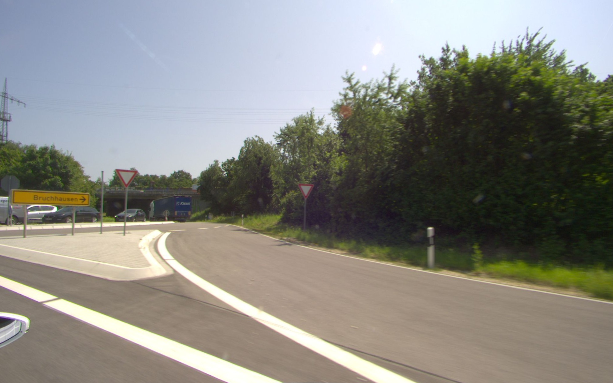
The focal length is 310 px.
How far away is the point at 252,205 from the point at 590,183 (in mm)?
49069

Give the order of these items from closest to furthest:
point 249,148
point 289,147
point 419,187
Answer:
1. point 419,187
2. point 289,147
3. point 249,148

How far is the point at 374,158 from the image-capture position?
16.9m

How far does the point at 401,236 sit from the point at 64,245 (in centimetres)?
1264

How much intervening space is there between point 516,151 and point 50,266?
13.7 m

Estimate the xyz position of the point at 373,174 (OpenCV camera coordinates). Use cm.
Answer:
(341, -116, 1621)

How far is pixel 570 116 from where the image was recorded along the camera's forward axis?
31.6 ft

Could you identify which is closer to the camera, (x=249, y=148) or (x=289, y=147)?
(x=289, y=147)

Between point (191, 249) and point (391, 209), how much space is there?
10112 mm

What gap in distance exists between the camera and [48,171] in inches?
1348

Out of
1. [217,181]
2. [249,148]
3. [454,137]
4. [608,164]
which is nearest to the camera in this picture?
[608,164]

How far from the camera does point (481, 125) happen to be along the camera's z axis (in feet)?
35.7

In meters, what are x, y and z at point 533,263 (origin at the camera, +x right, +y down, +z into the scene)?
(6.35, 1.78, 8.79)

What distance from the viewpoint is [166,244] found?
11699mm

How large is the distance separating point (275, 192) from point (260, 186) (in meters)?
2.55

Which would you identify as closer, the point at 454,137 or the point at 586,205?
the point at 586,205

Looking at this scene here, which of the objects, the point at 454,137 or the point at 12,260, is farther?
the point at 454,137

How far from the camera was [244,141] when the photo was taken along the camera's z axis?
4231 centimetres

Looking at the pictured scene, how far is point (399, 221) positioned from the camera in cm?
1612

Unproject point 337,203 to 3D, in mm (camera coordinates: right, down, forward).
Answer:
(1885, 358, 19334)

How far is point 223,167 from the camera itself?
232 ft

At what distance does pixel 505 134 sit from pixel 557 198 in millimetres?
2666

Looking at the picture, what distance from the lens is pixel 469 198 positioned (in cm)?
1161
